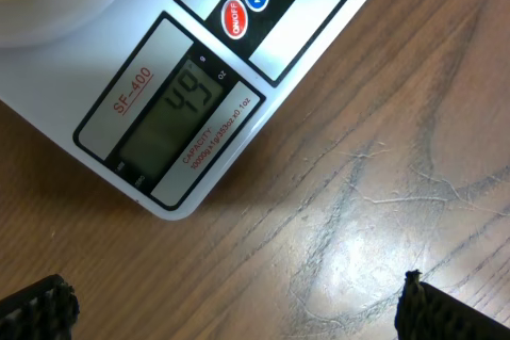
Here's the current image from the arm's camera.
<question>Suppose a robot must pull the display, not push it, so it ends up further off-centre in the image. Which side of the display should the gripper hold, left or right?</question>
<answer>left</answer>
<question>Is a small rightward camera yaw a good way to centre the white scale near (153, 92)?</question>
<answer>no</answer>
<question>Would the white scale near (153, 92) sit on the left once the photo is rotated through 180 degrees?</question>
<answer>no</answer>
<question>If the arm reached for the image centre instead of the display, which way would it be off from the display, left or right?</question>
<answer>right</answer>
